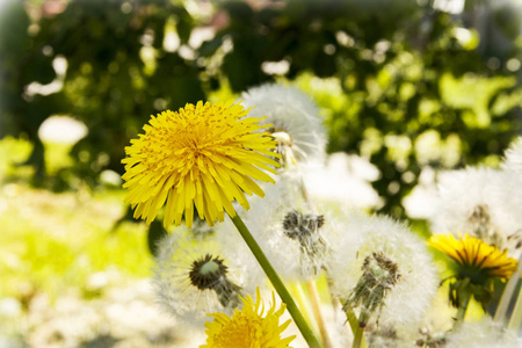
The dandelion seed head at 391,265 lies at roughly 24.1 centimetres from the camera.
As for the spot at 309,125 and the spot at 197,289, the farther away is the spot at 309,125.
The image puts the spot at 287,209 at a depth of 25.7 centimetres.
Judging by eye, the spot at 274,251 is 25.4 centimetres from the camera.
